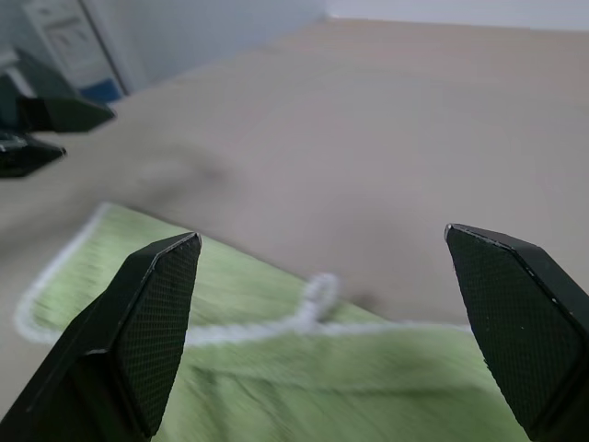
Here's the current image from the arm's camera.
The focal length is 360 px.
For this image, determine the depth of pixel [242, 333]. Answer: Approximately 19 centimeters
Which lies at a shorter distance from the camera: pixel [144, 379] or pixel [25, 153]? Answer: Pixel [144, 379]
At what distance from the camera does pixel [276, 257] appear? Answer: Approximately 23 centimeters
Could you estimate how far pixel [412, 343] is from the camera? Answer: Approximately 16 centimeters
